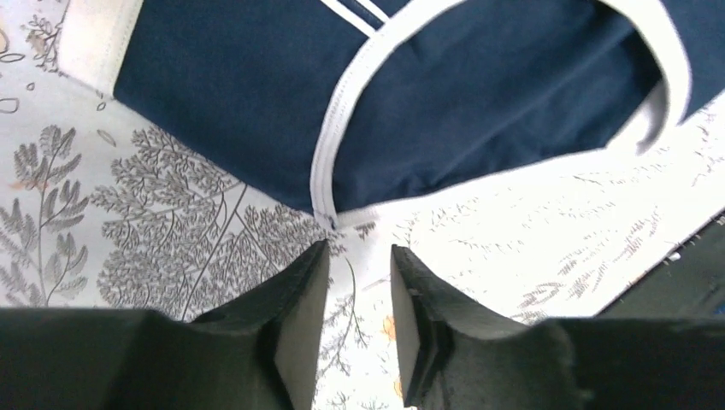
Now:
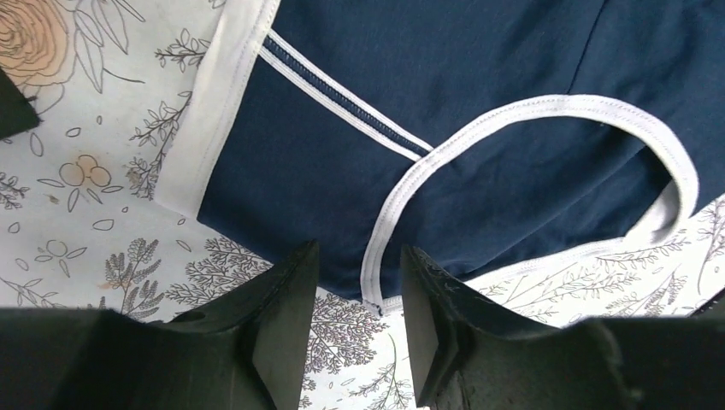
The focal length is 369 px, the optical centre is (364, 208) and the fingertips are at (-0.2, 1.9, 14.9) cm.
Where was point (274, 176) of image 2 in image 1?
[206, 48]
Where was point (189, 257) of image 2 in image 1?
[114, 153]
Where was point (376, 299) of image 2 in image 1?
[328, 211]
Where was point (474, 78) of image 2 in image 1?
out of view
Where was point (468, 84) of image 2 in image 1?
out of view
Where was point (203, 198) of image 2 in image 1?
[119, 69]
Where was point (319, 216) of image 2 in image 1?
[261, 103]
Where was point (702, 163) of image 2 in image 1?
[697, 55]
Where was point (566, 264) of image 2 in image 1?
[541, 181]
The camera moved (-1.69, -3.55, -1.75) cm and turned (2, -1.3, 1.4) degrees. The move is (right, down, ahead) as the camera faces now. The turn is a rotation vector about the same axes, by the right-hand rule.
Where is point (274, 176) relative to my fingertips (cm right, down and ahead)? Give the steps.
In image 1: (206, 48)
Lens distortion: small
Corrected for the turn = (206, 48) rotated by (-2, 1.3, -1.4) degrees = (214, 68)
Disparity in y = 68 − 176 = -108 px
Pixels from centre = 68 − 208 = -140 px
Depth = (focal length × move down − pixels from centre × move ahead) ÷ disparity = (369 × (-3.55) − (-140) × (-1.75)) ÷ (-108) = (-1309.95 − 245) ÷ (-108) = -1554.95 ÷ (-108) = 14.4 cm
Right of the camera = (x − centre x) × depth ÷ focal length = (274 − 364) × 14.4 ÷ 369 = -3.5 cm
Down from the camera = (y − centre y) × depth ÷ focal length = (176 − 208) × 14.4 ÷ 369 = -1.2 cm
From the fingertips = (right, down, depth) − fingertips = (-3.5, -1.2, 14.4) − (-0.2, 1.9, 14.9) = (-3.3, -3.1, -0.5) cm
Is that point where the fingertips would close? no
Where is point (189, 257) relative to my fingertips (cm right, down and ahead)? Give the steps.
In image 1: (114, 153)
Lens distortion: small
Corrected for the turn = (114, 153) rotated by (-2, 1.3, -1.4) degrees = (126, 173)
Disparity in y = 173 − 257 = -84 px
Pixels from centre = 173 − 208 = -35 px
Depth = (focal length × move down − pixels from centre × move ahead) ÷ disparity = (369 × (-3.55) − (-35) × (-1.75)) ÷ (-84) = (-1309.95 − 61.25) ÷ (-84) = -1371.2 ÷ (-84) = 16.3 cm
Right of the camera = (x − centre x) × depth ÷ focal length = (189 − 364) × 16.3 ÷ 369 = -7.7 cm
Down from the camera = (y − centre y) × depth ÷ focal length = (257 − 208) × 16.3 ÷ 369 = 2.2 cm
From the fingertips = (right, down, depth) − fingertips = (-7.7, 2.2, 16.3) − (-0.2, 1.9, 14.9) = (-7.5, 0.3, 1.4) cm
Is that point where the fingertips would close? no
